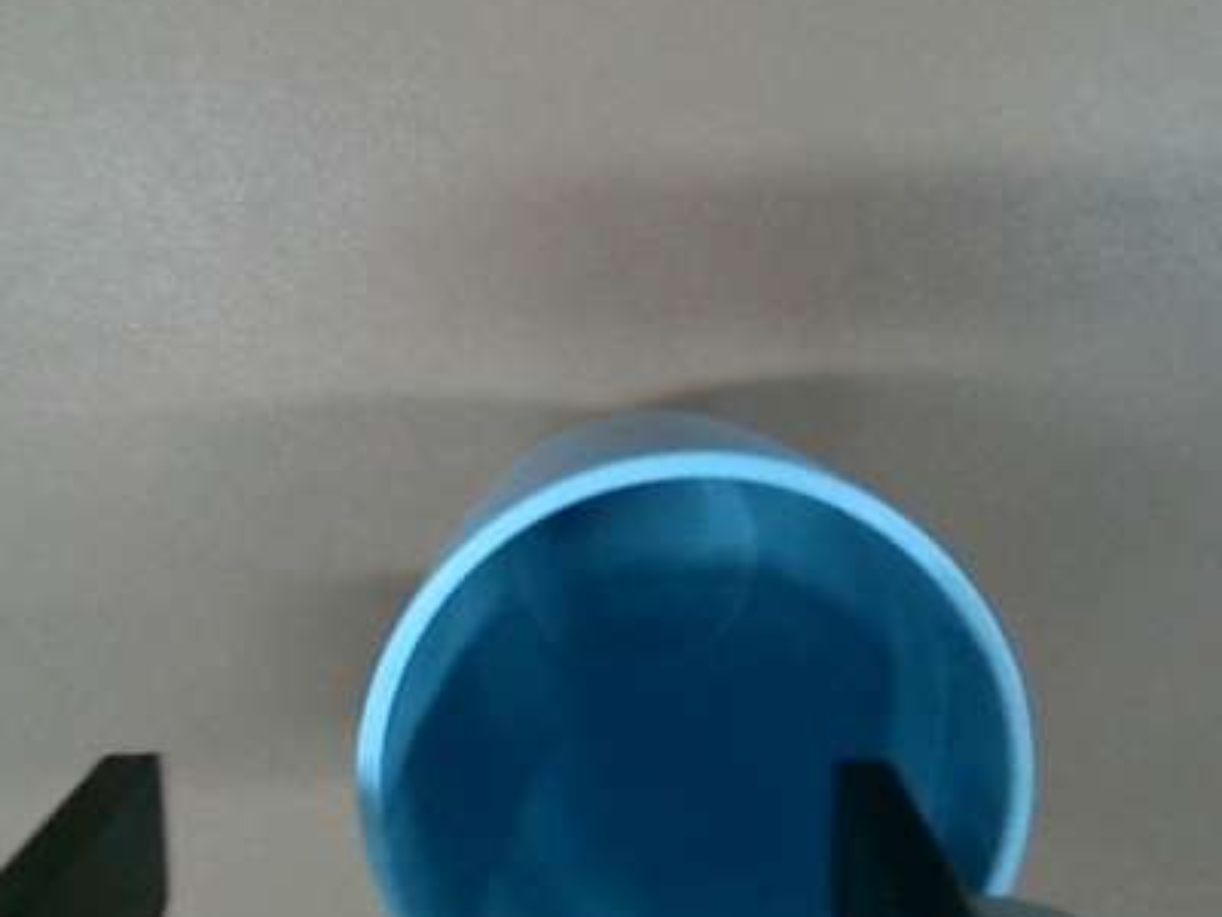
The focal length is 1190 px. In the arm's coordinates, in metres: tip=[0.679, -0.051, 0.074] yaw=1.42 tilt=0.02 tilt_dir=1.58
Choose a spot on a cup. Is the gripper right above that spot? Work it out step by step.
Cup: pixel (673, 618)
Going straight down, the gripper lands at: (497, 834)
Offset right in the picture ≈ 0.031 m
Offset up in the picture ≈ 0.012 m
Picture right, in the arm's axes = (cos(yaw), sin(yaw)) = (cos(1.42), sin(1.42)) = (0.150, 0.989)
Picture up, in the arm's axes = (-sin(yaw), cos(yaw)) = (-0.989, 0.150)
Move = offset right * picture right + offset up * picture up = 0.031 * (0.150, 0.989) + 0.012 * (-0.989, 0.150) = (-0.007, 0.032) m
Target = tip + move = (0.679, -0.051) + (-0.007, 0.032) = (0.672, -0.019) m
Length of the move = sqrt((-0.007)^2 + 0.032^2) = 0.033 m
Lined up (within 0.02 m)? 0.033 >= 0.02, so no
